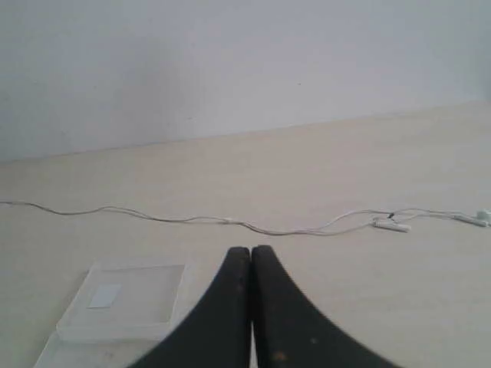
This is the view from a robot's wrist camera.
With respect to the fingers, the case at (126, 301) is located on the left.
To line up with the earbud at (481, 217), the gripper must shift right.
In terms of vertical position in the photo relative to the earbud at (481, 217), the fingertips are further down.
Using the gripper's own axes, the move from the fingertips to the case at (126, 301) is 0.118 m left, 0.188 m down and 0.216 m forward.
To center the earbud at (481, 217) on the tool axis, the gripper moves 0.266 m right and 0.125 m down.
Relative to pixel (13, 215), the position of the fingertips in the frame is lower.
